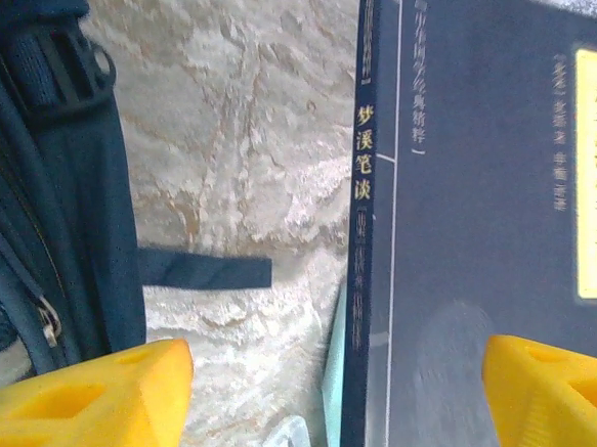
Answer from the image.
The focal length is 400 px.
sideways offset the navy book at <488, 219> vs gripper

Right 50 millimetres

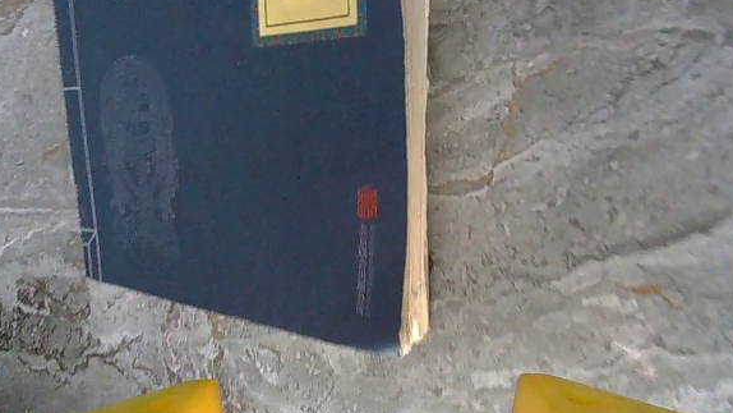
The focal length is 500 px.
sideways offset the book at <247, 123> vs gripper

Left 32 millimetres

